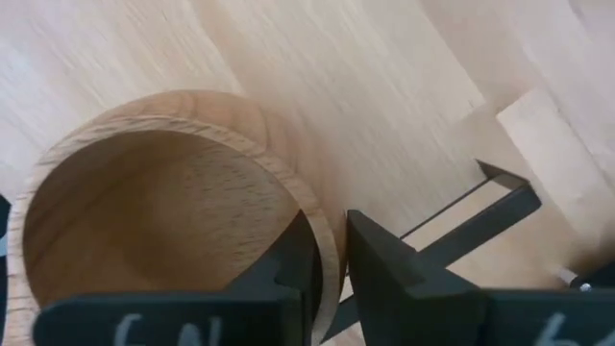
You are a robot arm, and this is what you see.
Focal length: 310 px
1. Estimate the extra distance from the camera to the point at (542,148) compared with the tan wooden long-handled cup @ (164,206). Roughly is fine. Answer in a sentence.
Measured from the camera, the point at (542,148) sits behind the tan wooden long-handled cup @ (164,206) by 0.15 m.
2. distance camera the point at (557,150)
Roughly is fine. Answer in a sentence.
The point at (557,150) is at a depth of 0.29 m.
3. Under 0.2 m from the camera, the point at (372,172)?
nope
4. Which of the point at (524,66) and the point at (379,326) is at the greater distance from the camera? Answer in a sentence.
Of the point at (524,66) and the point at (379,326), the one sitting further away is the point at (524,66).
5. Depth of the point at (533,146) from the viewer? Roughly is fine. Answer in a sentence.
Judging by eye, the point at (533,146) is 0.29 m from the camera.
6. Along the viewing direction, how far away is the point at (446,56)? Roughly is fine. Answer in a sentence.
From the viewpoint of this photo, the point at (446,56) is 0.27 m away.
